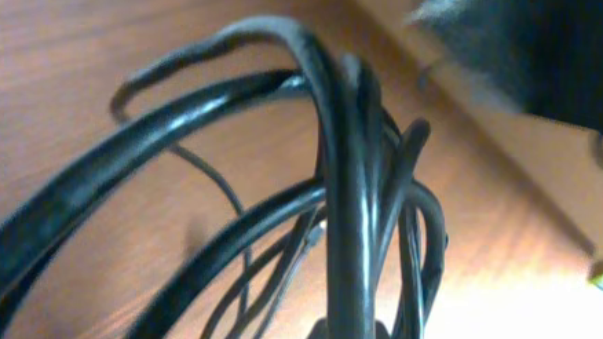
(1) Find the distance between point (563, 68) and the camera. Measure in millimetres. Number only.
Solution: 145
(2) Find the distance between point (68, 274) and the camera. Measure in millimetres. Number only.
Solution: 396
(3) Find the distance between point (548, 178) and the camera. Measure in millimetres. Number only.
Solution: 760
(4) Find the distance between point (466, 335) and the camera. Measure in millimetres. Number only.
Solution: 519
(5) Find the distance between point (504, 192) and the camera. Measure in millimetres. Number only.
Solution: 717
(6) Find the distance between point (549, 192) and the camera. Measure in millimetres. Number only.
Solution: 765
